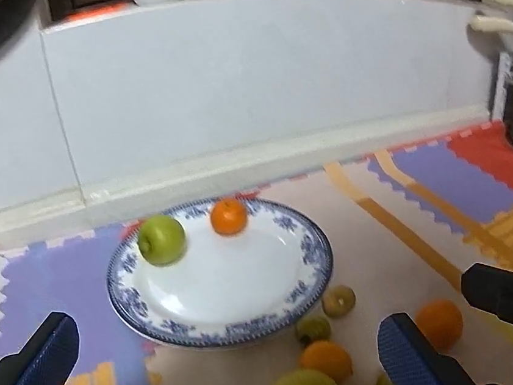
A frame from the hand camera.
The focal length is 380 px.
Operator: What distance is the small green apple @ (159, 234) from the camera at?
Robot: 36 cm
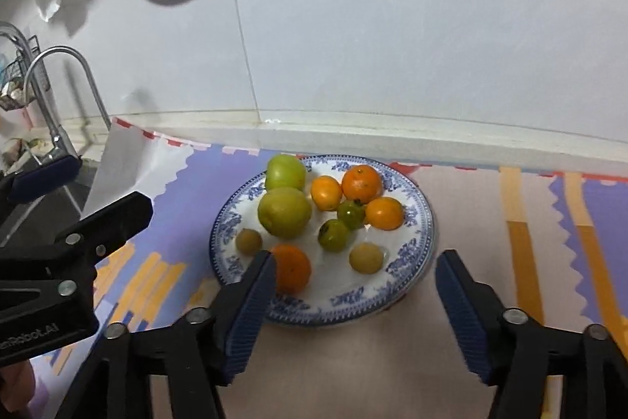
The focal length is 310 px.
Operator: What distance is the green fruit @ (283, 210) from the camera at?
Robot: 27 cm
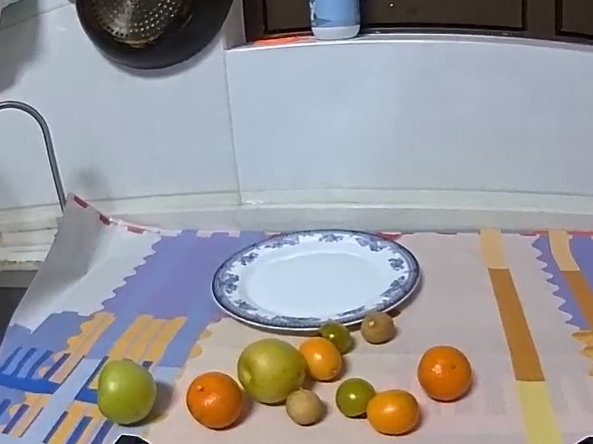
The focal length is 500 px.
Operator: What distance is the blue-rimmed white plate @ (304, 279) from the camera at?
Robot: 54 cm
